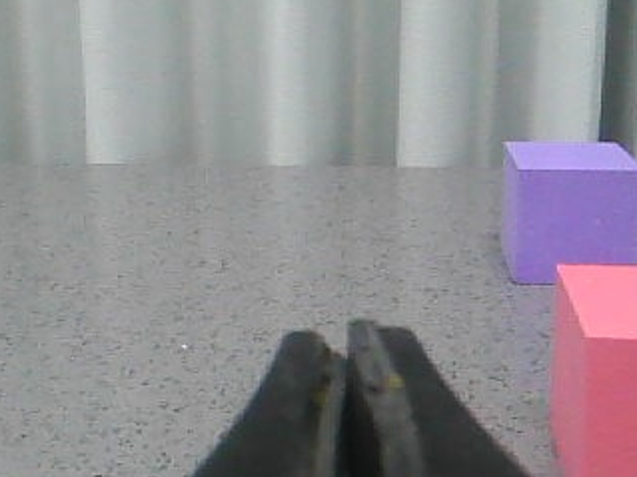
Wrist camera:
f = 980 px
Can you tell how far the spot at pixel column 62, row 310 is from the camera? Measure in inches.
Somewhere near 18.3 inches.

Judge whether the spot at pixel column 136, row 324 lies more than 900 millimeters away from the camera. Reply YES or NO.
NO.

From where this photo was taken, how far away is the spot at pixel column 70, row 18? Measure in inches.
I'd estimate 28.2 inches.

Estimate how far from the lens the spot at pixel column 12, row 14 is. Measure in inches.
29.1 inches.

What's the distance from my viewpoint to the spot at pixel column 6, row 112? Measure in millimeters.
It's roughly 760 millimeters from the lens.

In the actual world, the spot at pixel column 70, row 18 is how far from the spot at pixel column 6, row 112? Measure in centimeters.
It's about 9.7 centimeters.

